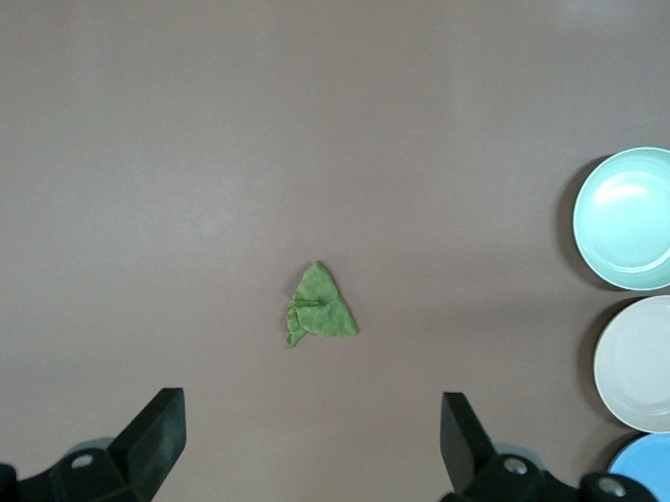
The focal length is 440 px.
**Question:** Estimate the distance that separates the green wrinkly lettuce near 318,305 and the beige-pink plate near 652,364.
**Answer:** Just about 490mm.

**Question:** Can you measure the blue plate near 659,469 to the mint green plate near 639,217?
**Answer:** Around 370mm.

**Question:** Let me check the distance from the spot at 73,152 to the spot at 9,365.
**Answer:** About 318mm.

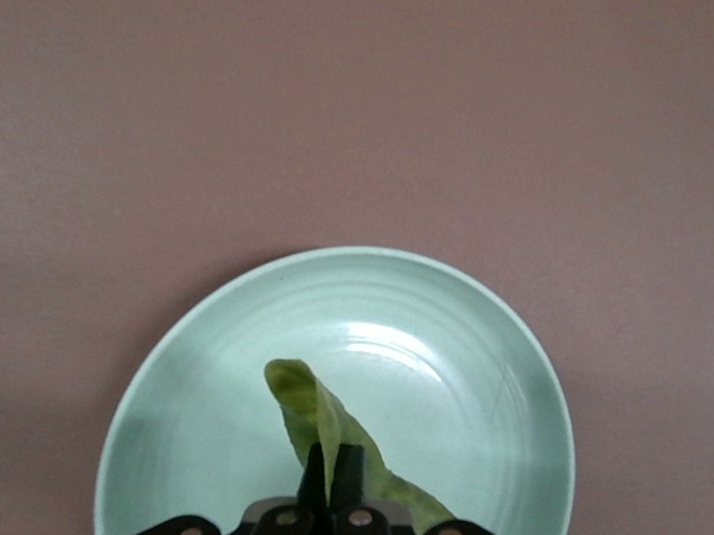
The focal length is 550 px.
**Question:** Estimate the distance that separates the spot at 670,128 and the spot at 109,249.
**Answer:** Just about 277mm.

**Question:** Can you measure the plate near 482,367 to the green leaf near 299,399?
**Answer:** Around 107mm.

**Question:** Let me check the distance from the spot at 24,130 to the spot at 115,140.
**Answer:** About 32mm.

